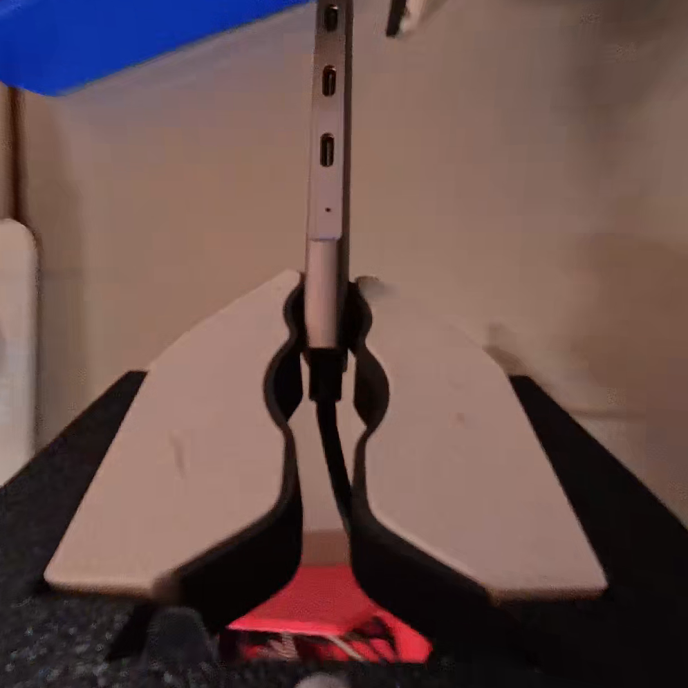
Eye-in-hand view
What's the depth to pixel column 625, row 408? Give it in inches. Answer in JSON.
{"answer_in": 10.4}
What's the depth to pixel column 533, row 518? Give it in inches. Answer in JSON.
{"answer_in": 2.8}
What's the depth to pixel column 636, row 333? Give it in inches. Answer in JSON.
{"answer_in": 10.3}
